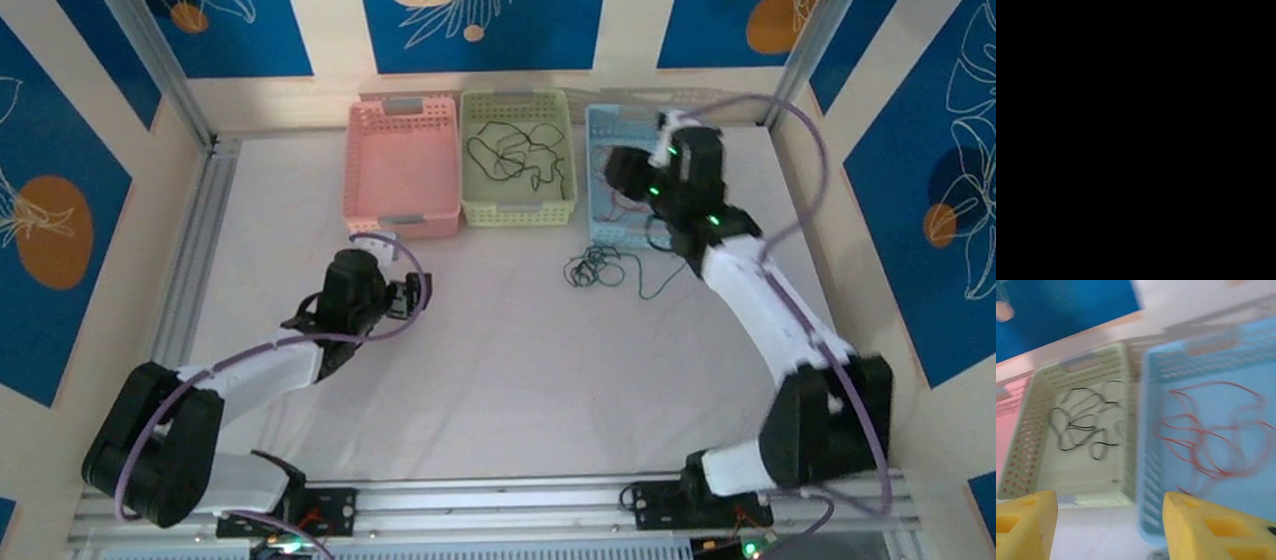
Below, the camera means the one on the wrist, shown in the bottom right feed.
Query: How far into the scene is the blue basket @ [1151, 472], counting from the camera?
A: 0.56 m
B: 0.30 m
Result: B
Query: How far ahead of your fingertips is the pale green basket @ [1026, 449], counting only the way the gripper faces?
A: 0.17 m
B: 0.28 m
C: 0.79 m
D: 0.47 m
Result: B
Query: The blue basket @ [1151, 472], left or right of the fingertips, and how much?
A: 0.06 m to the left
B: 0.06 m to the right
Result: B
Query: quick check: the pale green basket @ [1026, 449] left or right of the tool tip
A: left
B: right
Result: A
